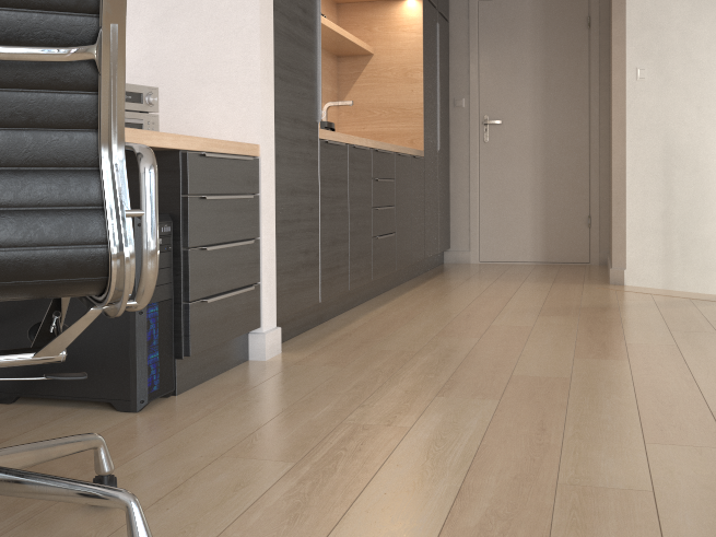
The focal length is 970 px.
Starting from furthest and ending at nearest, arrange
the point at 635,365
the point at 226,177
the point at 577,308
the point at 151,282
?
the point at 577,308 > the point at 635,365 > the point at 226,177 > the point at 151,282

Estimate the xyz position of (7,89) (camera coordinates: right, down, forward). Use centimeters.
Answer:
(-51, -26, 136)

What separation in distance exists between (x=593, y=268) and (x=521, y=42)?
72.1 inches

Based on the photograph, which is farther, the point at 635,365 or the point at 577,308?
the point at 577,308

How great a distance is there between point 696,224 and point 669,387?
3.59 m

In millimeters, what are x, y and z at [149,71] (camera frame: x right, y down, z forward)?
(-747, -704, 3395)

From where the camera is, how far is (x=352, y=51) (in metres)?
6.44

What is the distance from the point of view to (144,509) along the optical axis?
180 centimetres

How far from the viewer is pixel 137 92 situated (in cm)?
296

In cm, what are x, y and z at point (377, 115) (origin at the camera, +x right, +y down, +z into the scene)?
(13, -105, 662)

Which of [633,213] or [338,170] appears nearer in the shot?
[338,170]

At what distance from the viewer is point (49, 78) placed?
1.38 meters

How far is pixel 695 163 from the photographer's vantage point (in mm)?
6230

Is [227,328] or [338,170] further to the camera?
[338,170]

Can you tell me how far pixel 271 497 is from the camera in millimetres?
1882

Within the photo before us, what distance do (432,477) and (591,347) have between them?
5.92 feet

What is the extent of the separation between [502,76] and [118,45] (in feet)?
21.3

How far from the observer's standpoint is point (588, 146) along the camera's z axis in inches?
295

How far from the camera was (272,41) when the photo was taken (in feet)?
11.2

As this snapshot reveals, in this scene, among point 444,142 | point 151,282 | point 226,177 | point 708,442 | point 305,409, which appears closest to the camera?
point 151,282

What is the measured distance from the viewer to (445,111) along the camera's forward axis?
7501 mm

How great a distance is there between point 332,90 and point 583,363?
12.0 ft

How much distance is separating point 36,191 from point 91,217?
90 mm
